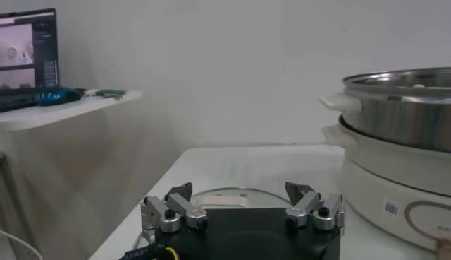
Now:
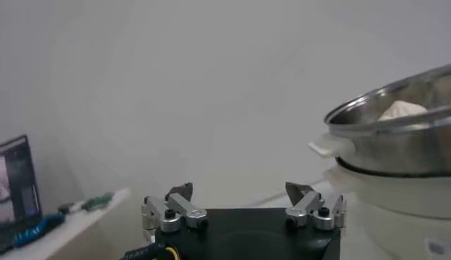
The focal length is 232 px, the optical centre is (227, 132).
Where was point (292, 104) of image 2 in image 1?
[318, 62]
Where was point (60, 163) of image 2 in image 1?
[81, 49]
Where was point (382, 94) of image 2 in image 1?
[409, 76]
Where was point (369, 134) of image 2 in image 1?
[380, 98]
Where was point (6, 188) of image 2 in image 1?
[30, 56]
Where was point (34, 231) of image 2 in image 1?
[56, 96]
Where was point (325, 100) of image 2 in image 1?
[352, 70]
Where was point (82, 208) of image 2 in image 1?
[96, 94]
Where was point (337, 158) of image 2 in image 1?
[340, 117]
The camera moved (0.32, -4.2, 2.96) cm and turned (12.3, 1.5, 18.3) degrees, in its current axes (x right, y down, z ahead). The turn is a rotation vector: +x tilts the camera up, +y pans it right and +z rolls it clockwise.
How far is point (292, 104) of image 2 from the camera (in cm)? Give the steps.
In image 1: (318, 62)
Lens distortion: small
With the camera's turn undone = (318, 62) rotated by (-12.3, -1.5, -18.3) degrees = (289, 91)
Shift in y = 91 - 104 = -13 px
Pixels from centre = 91 - 132 = -41 px
Depth = (focal length · move down - pixels from centre · move ahead) / shift = (232 · (-4.2) - (-41) · 2.96) / (-13) = (-974.4 - (-121.36)) / (-13) = -853.04 / (-13) = 65.6 cm
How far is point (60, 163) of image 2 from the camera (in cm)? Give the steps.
In image 1: (81, 49)
Lens distortion: small
With the camera's turn undone = (81, 49) rotated by (-12.3, -1.5, -18.3) degrees = (66, 149)
Shift in y = 149 - 163 = -14 px
Pixels from centre = 149 - 132 = 17 px
Depth = (focal length · move down - pixels from centre · move ahead) / shift = (232 · (-4.2) - 17 · 2.96) / (-14) = (-974.4 - 50.32) / (-14) = -1024.72 / (-14) = 73.2 cm
